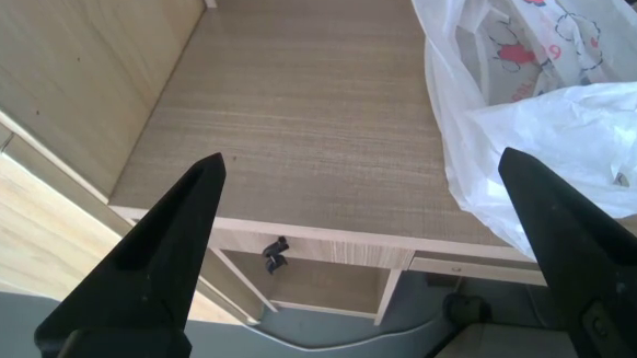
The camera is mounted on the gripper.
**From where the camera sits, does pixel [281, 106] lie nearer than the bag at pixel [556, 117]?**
No

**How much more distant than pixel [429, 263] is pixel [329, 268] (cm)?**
Around 46.6 centimetres deeper.

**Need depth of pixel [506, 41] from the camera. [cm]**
42.7 centimetres or so.

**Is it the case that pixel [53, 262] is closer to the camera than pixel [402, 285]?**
Yes

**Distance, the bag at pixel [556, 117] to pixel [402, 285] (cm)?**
Approximately 81.2 centimetres.

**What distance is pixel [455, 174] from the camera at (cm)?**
Approximately 31.7 centimetres.

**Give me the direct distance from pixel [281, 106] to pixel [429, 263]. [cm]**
About 24.4 centimetres, straight-line.

